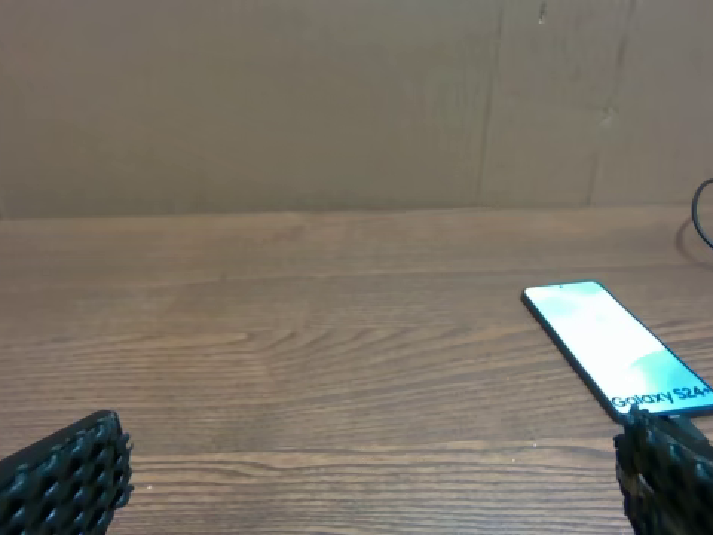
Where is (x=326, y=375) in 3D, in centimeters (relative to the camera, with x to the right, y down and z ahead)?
(-2.2, 7.9, 35.7)

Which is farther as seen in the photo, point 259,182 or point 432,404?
point 259,182

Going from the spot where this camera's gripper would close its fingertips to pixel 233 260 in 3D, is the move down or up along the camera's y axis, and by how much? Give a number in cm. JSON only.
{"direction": "up", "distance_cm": 4.1}

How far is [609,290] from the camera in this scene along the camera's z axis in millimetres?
449

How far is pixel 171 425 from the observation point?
1.042 feet

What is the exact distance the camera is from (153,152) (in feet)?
1.978

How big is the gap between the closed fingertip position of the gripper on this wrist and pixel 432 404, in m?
0.246

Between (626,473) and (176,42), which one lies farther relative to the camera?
(176,42)

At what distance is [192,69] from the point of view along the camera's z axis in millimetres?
553

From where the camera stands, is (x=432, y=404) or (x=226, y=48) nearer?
(x=432, y=404)

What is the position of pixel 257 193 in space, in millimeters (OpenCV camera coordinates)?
(-128, -95, 628)

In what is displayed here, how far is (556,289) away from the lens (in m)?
0.436

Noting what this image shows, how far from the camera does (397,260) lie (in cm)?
50.5

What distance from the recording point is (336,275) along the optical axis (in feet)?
1.574

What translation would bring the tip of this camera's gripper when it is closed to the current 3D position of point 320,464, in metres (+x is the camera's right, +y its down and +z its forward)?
(-0.021, 0.084, 0.194)

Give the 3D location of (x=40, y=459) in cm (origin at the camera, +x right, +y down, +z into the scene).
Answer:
(-4.2, 2.6, 6.4)

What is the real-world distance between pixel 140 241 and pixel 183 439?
317 mm

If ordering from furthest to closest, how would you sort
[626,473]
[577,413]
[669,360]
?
1. [669,360]
2. [577,413]
3. [626,473]

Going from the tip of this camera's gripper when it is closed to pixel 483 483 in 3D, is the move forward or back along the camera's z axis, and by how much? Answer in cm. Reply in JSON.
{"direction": "forward", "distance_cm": 17.9}

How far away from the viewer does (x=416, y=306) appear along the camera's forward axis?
43.0cm

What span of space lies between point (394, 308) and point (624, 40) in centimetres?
40.9

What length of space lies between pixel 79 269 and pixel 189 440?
0.291 meters

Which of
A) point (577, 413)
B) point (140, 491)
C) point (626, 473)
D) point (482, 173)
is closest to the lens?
point (626, 473)

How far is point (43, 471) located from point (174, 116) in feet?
1.923

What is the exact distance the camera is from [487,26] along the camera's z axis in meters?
0.528

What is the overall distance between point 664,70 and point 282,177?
0.469 meters

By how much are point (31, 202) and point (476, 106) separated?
0.588m
